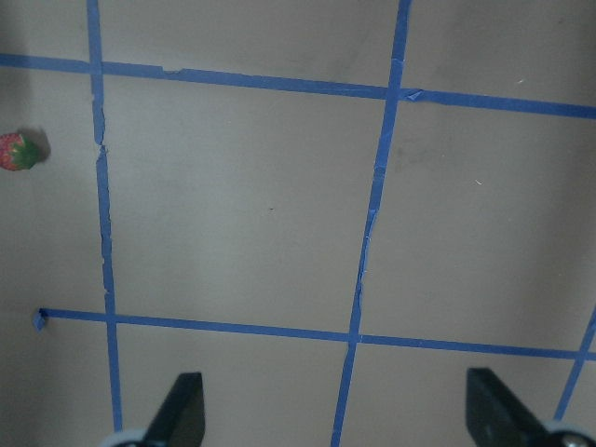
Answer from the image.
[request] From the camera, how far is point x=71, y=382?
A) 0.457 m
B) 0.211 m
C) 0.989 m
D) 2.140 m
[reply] A
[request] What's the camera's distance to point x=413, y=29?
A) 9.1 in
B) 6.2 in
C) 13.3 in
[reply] C
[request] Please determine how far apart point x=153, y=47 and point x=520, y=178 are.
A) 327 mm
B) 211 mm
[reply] A
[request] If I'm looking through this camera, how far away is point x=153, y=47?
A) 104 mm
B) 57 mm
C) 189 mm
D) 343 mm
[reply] D
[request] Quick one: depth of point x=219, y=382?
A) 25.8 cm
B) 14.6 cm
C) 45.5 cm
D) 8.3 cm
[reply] C
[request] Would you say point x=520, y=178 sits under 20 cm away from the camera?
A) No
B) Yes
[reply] A
